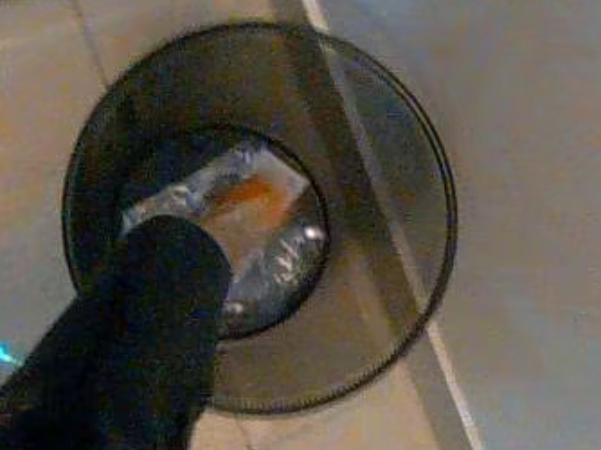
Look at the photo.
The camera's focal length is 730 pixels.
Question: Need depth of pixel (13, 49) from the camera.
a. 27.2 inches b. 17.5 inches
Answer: a

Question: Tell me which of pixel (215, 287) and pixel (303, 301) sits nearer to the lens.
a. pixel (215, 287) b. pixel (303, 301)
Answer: a

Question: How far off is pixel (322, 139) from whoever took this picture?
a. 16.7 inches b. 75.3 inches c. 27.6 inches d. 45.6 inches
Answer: c

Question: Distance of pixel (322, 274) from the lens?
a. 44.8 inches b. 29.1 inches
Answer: b

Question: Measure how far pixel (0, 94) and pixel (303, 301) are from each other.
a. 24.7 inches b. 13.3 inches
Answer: b

